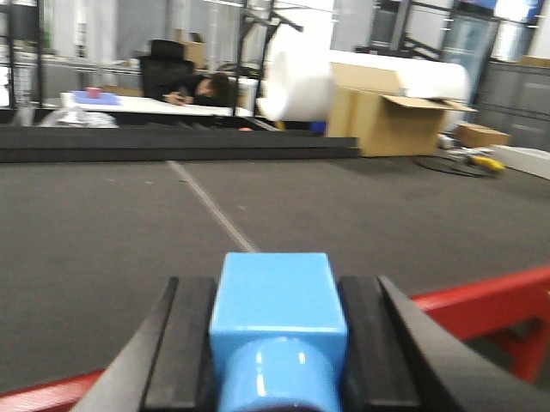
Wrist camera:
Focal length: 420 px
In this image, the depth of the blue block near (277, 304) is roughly 10 cm.
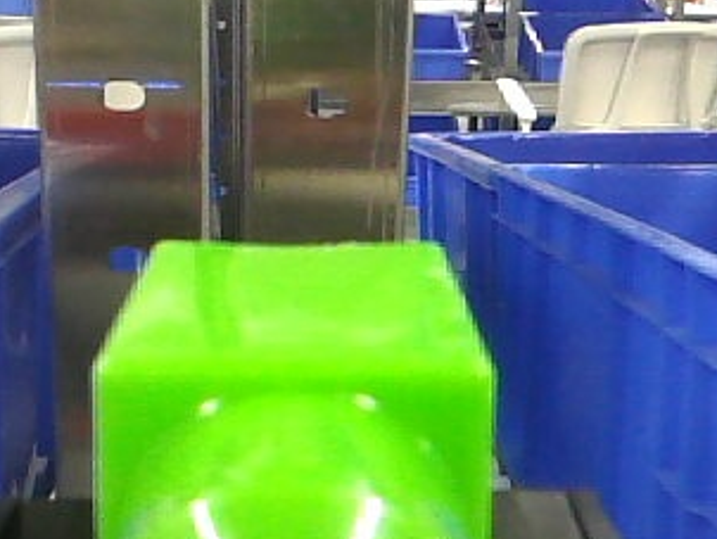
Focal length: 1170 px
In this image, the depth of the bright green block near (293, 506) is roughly 8 cm.
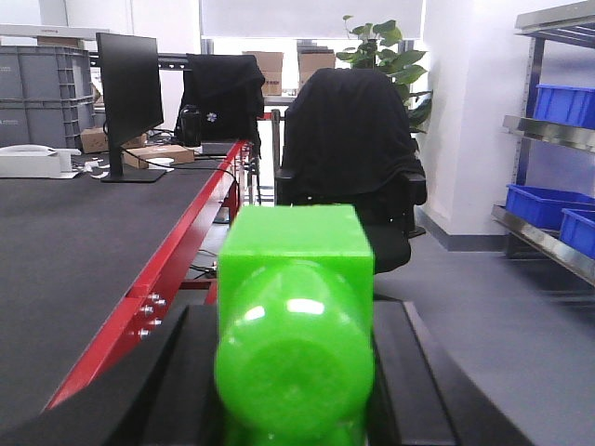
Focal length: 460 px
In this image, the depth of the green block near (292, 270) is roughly 9 cm.
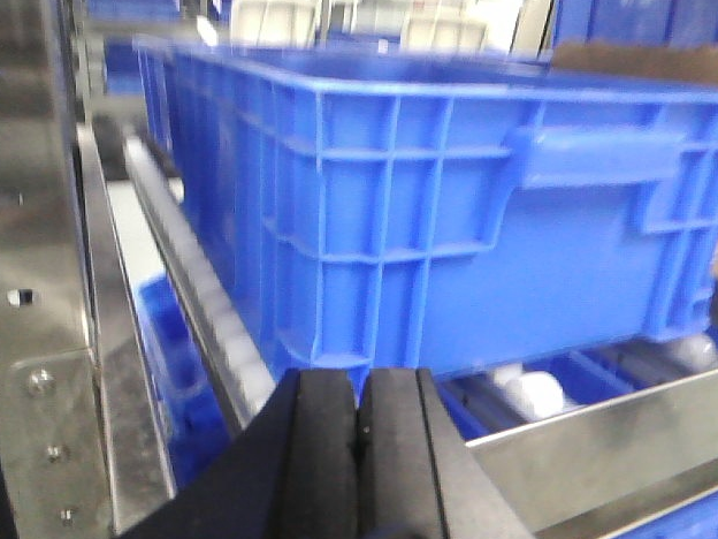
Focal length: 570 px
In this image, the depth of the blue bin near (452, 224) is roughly 29 cm.
